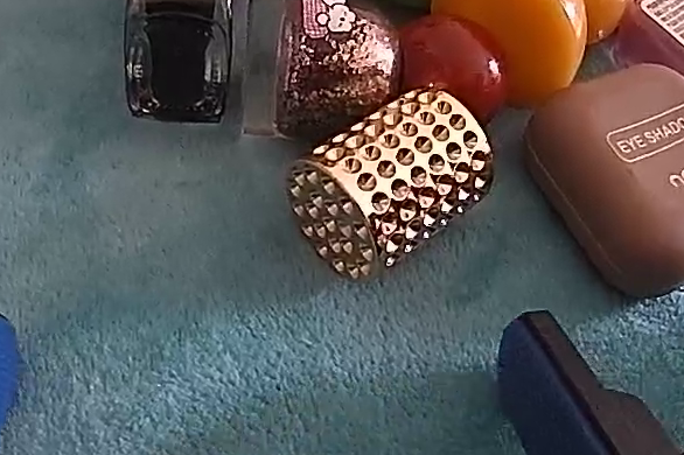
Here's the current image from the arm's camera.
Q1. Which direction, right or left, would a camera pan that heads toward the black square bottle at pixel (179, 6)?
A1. left

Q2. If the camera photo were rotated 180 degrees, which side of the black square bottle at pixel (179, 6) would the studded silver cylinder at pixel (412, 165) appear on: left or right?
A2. left

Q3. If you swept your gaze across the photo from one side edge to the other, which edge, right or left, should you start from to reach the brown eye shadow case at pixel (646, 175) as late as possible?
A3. left

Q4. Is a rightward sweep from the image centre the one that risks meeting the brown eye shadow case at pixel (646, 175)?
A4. yes

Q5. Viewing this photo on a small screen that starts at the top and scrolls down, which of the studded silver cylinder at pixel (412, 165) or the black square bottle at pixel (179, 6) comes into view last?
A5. the studded silver cylinder

